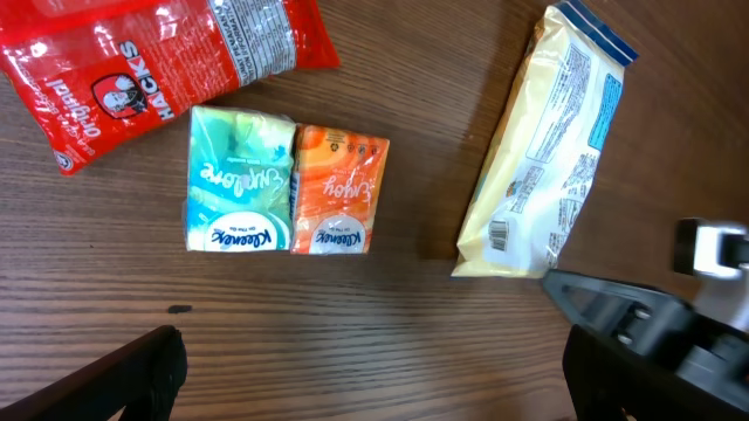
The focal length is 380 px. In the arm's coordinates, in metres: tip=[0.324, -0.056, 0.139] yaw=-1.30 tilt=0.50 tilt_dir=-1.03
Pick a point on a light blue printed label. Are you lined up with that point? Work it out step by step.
Light blue printed label: at (612, 87)
Going straight down, the gripper lands at: (264, 210)
Error right in the picture ≈ 0.289 m
Error up in the picture ≈ 0.062 m
Picture right, in the arm's axes = (cos(yaw), sin(yaw)) = (cos(-1.30), sin(-1.30)) = (0.267, -0.964)
Picture up, in the arm's axes = (-sin(yaw), cos(yaw)) = (0.964, 0.267)
Move = error right × picture right + error up × picture up = 0.289 × (0.267, -0.964) + 0.062 × (0.964, 0.267) = (0.137, -0.262) m
New position = tip + move = (0.324, -0.056) + (0.137, -0.262) = (0.461, -0.318) m
Length of the move = √(0.137² + (-0.262)²) = 0.296 m
Lined up (within 0.02 m)? 0.296 ≥ 0.02, so no
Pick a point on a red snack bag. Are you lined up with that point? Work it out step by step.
Red snack bag: at (112, 62)
Going straight down, the gripper lands at: (264, 210)
Error right in the picture ≈ -0.053 m
Error up in the picture ≈ 0.070 m
Picture right, in the arm's axes = (cos(yaw), sin(yaw)) = (cos(-1.30), sin(-1.30)) = (0.267, -0.964)
Picture up, in the arm's axes = (-sin(yaw), cos(yaw)) = (0.964, 0.267)
Move = error right × picture right + error up × picture up = -0.053 × (0.267, -0.964) + 0.070 × (0.964, 0.267) = (0.053, 0.070) m
New position = tip + move = (0.324, -0.056) + (0.053, 0.070) = (0.377, 0.014) m
Length of the move = √(0.053² + 0.070²) = 0.088 m
Lined up (within 0.02 m)? 0.088 ≥ 0.02, so no
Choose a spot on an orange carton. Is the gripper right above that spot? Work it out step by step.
Orange carton: at (339, 168)
Going straight down, the gripper lands at: (264, 210)
Error right in the picture ≈ 0.045 m
Error up in the picture ≈ 0.017 m
Picture right, in the arm's axes = (cos(yaw), sin(yaw)) = (cos(-1.30), sin(-1.30)) = (0.267, -0.964)
Picture up, in the arm's axes = (-sin(yaw), cos(yaw)) = (0.964, 0.267)
Move = error right × picture right + error up × picture up = 0.045 × (0.267, -0.964) + 0.017 × (0.964, 0.267) = (0.028, -0.039) m
New position = tip + move = (0.324, -0.056) + (0.028, -0.039) = (0.352, -0.095) m
Length of the move = √(0.028² + (-0.039)²) = 0.048 m
Lined up (within 0.02 m)? 0.048 ≥ 0.02, so no
